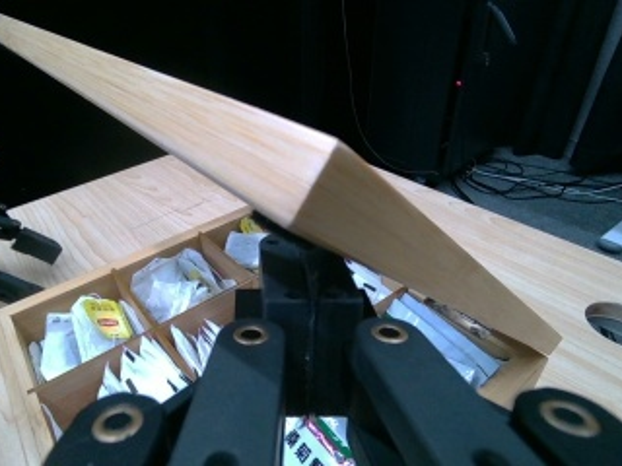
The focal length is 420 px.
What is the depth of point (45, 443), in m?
0.191
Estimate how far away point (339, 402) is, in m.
0.081
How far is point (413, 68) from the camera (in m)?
1.674
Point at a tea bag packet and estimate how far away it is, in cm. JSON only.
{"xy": [61, 354], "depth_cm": 25.4}
